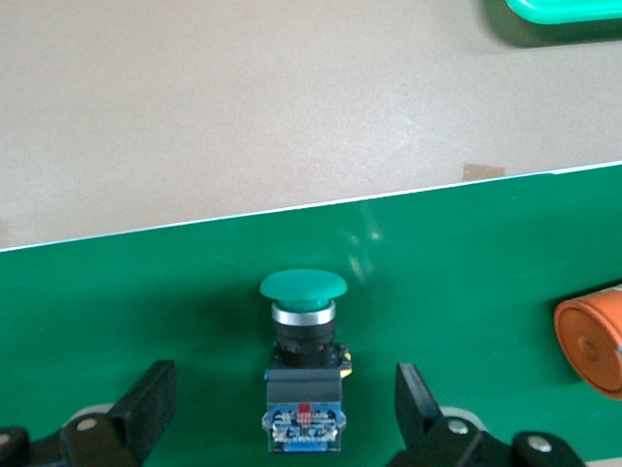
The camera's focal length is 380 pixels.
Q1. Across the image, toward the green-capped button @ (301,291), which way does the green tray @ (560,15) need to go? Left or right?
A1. left

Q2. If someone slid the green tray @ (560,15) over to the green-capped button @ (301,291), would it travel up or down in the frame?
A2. down

